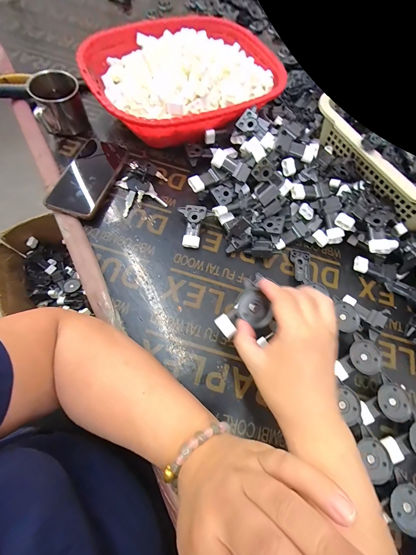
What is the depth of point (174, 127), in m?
0.419
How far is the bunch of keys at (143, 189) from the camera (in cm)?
41.8
